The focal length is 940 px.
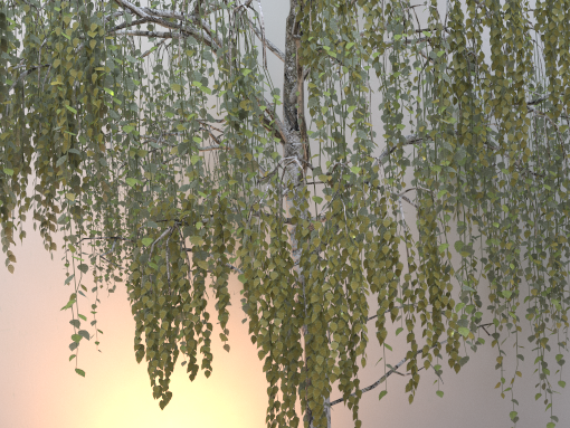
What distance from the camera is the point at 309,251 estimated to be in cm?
231

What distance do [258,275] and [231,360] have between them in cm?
181

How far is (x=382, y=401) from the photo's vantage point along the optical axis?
3.72m

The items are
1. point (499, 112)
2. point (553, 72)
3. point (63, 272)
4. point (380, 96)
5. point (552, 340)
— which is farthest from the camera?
point (63, 272)

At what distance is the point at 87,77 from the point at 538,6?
1.19 m

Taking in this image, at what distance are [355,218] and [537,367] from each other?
1.44 m

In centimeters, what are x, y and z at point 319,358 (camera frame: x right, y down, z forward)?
(8, 32, 211)

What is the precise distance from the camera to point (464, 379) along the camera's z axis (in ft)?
11.9

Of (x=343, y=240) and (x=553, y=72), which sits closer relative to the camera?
(x=343, y=240)

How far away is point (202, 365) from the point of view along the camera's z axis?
245cm

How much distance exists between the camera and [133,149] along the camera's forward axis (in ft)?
9.33

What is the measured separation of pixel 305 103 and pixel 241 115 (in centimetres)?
141

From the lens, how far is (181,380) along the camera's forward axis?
403 cm

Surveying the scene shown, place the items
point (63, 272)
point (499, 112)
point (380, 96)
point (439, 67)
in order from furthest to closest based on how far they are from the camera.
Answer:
point (63, 272), point (380, 96), point (499, 112), point (439, 67)

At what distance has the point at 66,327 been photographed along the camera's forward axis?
4231mm

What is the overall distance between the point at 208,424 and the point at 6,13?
198 cm

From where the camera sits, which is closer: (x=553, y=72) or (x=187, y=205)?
(x=187, y=205)

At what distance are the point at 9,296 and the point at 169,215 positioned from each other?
1966 mm

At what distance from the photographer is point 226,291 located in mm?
2522

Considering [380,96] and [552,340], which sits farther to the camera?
[380,96]

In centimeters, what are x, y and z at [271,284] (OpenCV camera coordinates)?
(-3, 16, 223)

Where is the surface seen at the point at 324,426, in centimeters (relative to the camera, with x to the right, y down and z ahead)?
(9, 51, 224)

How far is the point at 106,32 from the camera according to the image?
2673mm
